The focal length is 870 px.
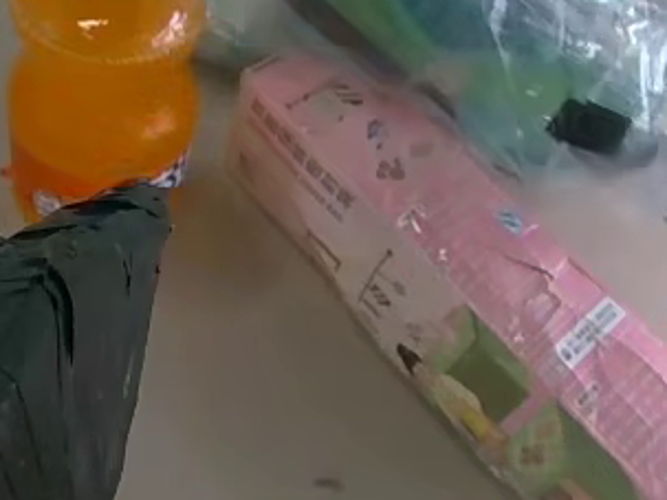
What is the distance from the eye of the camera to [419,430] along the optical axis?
313 millimetres

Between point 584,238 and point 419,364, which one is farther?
point 584,238

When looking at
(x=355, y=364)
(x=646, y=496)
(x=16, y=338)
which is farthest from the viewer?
(x=355, y=364)

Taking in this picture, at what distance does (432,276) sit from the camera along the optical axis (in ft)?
0.967

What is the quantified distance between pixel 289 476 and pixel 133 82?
13.6 centimetres

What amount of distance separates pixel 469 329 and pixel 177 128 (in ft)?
0.382

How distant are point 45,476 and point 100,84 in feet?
0.667

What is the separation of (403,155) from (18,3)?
0.141 metres

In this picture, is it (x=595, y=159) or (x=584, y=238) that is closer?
(x=595, y=159)

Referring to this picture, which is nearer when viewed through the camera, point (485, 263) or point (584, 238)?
point (485, 263)

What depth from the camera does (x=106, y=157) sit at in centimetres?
27.7

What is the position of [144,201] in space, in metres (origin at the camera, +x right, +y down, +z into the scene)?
(-0.021, -0.006, 0.098)

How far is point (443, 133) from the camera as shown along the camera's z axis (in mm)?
324

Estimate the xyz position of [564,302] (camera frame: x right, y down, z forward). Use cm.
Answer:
(7.8, 1.8, 29.3)

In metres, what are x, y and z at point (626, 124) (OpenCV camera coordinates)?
(0.100, -0.043, 0.290)

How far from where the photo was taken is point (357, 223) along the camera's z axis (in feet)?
1.020

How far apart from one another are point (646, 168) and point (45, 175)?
0.206 m

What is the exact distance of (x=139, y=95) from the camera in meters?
0.263

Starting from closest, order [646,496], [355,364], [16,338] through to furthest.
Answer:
[16,338] → [646,496] → [355,364]

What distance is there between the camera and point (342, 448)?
0.303m

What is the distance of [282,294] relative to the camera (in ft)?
1.084

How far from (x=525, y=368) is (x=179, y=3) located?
156mm

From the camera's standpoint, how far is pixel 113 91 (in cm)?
26.0
